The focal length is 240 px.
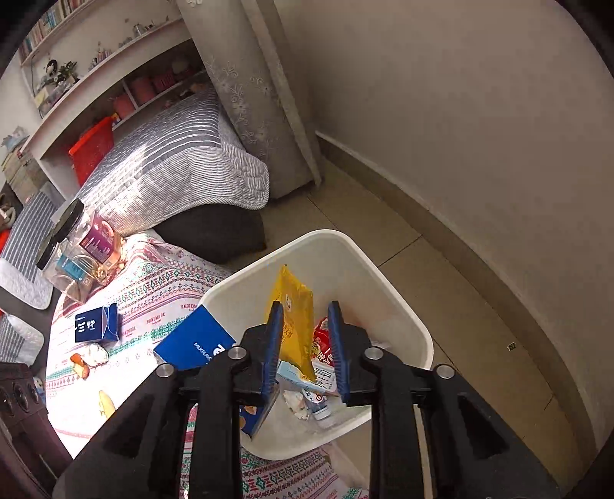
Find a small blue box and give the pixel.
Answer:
(95, 323)

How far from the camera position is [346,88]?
506mm

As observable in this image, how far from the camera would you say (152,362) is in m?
0.24

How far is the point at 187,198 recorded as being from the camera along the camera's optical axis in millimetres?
398

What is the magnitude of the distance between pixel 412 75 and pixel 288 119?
0.32 metres

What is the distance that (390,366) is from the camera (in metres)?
0.07

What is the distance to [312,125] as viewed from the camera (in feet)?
1.97

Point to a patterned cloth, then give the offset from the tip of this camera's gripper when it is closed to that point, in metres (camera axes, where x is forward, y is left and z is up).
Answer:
(161, 291), offset (0.181, 0.225, -0.026)

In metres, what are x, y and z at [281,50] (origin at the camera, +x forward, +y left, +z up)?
(0.398, 0.060, 0.463)

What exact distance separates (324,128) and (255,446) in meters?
0.86

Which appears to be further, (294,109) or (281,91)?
(294,109)

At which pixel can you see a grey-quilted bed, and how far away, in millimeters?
(173, 161), 359 millimeters

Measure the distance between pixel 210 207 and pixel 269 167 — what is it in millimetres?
228

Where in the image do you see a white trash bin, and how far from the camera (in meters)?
(406,306), 0.223 meters

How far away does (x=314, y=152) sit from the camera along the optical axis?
25.41 inches

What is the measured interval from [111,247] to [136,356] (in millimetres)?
218

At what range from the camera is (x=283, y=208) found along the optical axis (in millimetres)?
727

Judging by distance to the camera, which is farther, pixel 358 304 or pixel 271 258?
pixel 358 304

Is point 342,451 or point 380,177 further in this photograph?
point 380,177

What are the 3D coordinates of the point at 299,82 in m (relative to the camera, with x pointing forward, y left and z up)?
(0.486, 0.019, 0.425)

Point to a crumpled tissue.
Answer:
[93,356]

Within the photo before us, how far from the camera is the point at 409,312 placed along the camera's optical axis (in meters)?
0.22

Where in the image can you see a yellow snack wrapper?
[291, 306]
